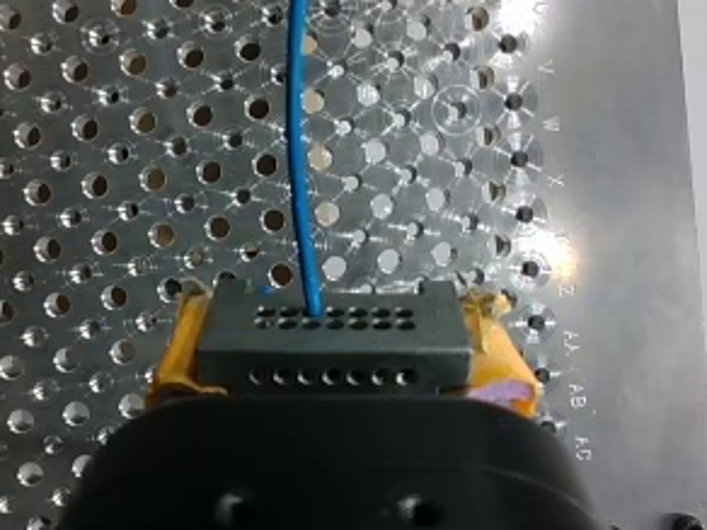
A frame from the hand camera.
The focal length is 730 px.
Where along the depth axis is the spot at pixel 507,427, counting from the camera? Round it. Answer in a sentence.

The distance between the camera and the spot at pixel 507,427 comes out to 0.08 m.

depth from camera for the spot at pixel 478,168
Round it. Answer in a sentence.

From where the picture was taken, the spot at pixel 478,168 is about 0.27 m away.

Give the depth of the spot at pixel 640,281 relative to the camera. Round it. Answer in a sentence.

From the lens, the spot at pixel 640,281 is about 0.28 m away.

Estimate the camera's range to the spot at pixel 39,468. Round it. Answer in a sentence.

The camera sees the spot at pixel 39,468 at a depth of 0.28 m.

Along the viewing direction, how far away is the spot at pixel 71,107? Round it. Answer in a sentence.

In this image, the depth of the spot at pixel 71,107 is roughly 0.27 m.

From this vantage point, how far off is the spot at pixel 519,88? Round it. Answer in a sentence.

The spot at pixel 519,88 lies at roughly 0.27 m from the camera.

Find the real distance, not the image one, between the spot at pixel 507,427 and the spot at pixel 640,281. Round it. Answer in a sentence.

The spot at pixel 507,427 and the spot at pixel 640,281 are 0.22 m apart.

